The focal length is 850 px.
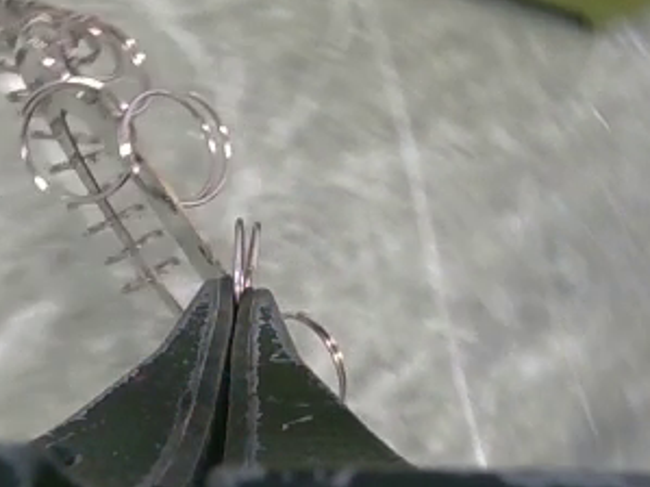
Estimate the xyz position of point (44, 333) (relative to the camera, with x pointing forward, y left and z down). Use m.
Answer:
(0.362, 0.121, 0.039)

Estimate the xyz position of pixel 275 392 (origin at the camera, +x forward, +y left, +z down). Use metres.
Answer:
(0.096, 0.006, 0.017)

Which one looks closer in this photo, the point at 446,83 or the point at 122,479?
the point at 122,479

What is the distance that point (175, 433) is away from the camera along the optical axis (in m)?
0.083

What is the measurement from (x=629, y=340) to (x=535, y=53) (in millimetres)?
193

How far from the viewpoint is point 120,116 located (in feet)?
1.359

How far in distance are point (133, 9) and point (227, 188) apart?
11.0 cm

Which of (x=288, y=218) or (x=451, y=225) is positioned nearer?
(x=288, y=218)

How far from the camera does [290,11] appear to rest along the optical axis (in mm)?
486

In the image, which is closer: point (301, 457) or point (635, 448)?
point (301, 457)

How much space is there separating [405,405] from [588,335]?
130 mm

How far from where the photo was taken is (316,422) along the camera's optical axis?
0.287ft

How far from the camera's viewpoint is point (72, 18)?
1.390 ft

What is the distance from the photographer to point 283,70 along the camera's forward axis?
46.9 cm

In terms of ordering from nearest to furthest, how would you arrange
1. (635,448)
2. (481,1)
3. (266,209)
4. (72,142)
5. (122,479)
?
(122,479)
(72,142)
(266,209)
(635,448)
(481,1)

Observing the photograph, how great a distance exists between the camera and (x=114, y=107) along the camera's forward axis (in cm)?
41.5

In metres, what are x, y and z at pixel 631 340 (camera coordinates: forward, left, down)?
(0.503, -0.176, 0.055)

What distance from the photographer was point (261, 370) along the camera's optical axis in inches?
4.04

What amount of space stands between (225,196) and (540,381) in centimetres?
19.5

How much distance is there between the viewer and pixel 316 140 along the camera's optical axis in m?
0.461

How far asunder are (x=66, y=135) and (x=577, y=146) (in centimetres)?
31.8

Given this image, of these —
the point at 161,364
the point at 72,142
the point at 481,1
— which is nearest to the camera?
the point at 161,364
